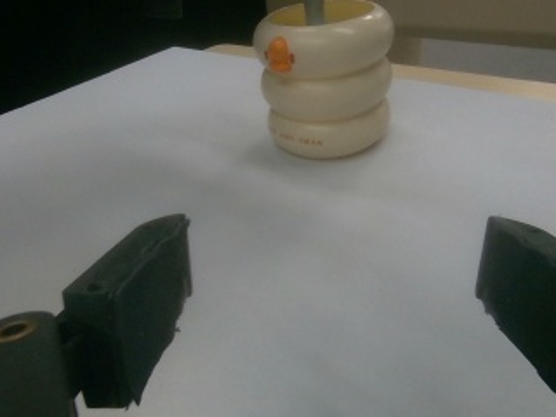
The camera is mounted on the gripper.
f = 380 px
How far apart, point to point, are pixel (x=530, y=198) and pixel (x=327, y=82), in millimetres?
Close to 156 mm.
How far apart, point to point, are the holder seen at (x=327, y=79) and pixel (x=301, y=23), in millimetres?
Close to 78 mm.
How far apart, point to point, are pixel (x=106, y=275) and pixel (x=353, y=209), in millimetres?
Close to 204 mm.
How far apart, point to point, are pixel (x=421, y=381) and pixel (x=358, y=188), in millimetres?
Close to 141 mm.
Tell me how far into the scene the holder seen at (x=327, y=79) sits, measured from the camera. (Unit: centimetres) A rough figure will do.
I'd say 26 cm.
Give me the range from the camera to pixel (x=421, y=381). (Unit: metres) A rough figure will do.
It's about 0.16 m away.
